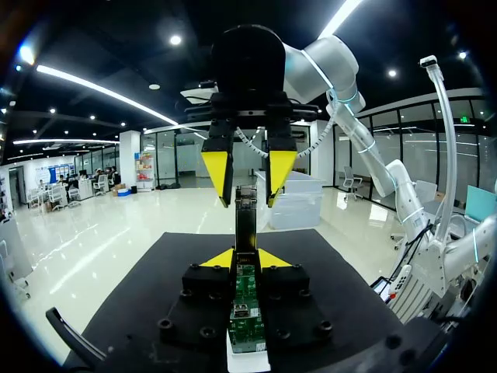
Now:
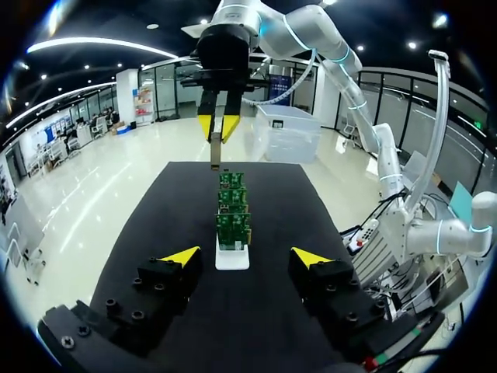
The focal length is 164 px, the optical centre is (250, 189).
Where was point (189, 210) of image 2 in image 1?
hidden
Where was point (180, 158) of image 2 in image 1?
[178, 228]
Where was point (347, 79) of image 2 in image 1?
[354, 120]
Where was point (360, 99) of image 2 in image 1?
[369, 139]
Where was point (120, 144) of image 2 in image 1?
[120, 207]
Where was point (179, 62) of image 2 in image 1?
[179, 129]
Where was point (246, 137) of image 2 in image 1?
hidden
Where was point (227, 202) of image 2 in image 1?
[242, 293]
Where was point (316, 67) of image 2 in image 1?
[308, 126]
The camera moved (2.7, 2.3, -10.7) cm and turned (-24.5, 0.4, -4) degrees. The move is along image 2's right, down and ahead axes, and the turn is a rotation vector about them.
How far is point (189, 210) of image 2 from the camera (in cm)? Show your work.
Same point in image 1: hidden, so can't triangulate
Depth ≈ 50.8 cm
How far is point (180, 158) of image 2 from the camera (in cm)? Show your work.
Same point in image 1: (178, 228)
Lens distortion: too large to triangulate
Depth ≈ 256.5 cm
